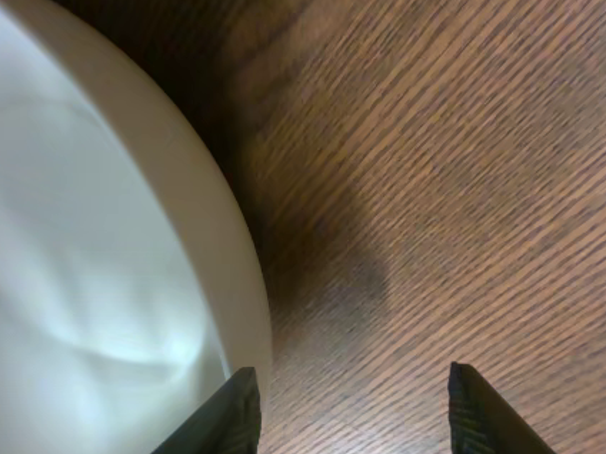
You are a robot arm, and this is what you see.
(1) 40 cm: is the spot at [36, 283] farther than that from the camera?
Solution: no
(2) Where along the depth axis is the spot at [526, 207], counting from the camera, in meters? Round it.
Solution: ~0.11 m
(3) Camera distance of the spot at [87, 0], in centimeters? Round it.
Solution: ~14 cm
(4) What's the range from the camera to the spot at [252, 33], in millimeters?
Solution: ~121 mm
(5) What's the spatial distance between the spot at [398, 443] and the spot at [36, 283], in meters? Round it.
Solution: ~0.15 m
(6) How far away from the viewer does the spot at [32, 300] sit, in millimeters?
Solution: ~193 mm
